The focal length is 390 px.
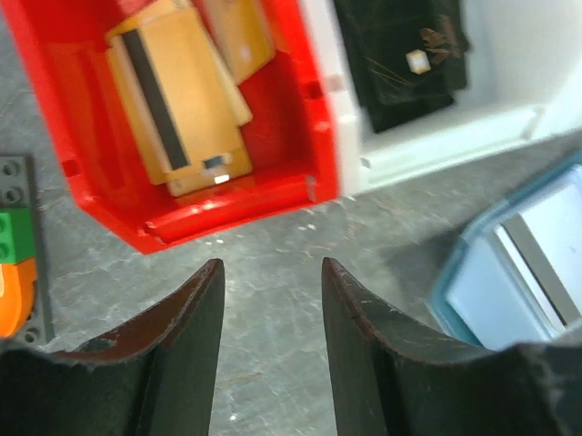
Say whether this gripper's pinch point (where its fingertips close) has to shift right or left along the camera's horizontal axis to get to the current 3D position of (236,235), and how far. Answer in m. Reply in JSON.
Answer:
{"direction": "left", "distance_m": 0.029}

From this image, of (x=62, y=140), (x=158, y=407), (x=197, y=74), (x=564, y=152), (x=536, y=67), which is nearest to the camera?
(x=158, y=407)

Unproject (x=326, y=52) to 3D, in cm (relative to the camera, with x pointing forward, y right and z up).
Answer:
(16.3, 1.5, 6.9)

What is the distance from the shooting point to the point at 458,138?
0.21 m

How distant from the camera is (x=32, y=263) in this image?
0.24 m

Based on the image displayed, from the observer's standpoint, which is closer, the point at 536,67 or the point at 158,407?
the point at 158,407

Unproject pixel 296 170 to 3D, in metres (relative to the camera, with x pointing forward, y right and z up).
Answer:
(0.220, 0.003, 0.027)

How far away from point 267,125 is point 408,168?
0.09 metres

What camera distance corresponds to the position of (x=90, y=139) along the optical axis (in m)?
0.18

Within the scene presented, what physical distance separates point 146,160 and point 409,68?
16.7 centimetres

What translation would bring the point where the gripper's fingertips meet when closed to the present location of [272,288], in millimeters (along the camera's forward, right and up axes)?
(116, -6, -28)

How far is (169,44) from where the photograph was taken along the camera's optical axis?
0.748 ft

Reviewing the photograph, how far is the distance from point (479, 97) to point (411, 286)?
0.417 ft

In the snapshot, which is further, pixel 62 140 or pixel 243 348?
pixel 243 348

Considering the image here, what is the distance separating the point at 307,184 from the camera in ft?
0.67

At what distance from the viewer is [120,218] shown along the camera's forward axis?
0.19 metres

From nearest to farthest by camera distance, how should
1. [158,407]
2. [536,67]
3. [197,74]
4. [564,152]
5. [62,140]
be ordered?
[158,407] < [62,140] < [536,67] < [197,74] < [564,152]

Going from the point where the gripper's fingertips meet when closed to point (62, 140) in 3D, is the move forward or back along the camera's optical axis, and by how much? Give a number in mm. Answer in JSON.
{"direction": "forward", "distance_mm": 19}

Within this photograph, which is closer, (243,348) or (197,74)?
(197,74)

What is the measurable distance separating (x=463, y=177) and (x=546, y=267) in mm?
78

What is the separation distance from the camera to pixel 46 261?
0.847 feet

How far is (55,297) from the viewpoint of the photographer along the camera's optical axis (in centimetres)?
26.3

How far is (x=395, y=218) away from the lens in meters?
0.26

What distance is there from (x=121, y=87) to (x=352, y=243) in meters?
0.17

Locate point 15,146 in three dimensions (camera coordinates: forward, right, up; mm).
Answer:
(244, -176, 46)

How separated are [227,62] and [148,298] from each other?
6.39 inches

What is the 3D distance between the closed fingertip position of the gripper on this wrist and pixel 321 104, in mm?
72
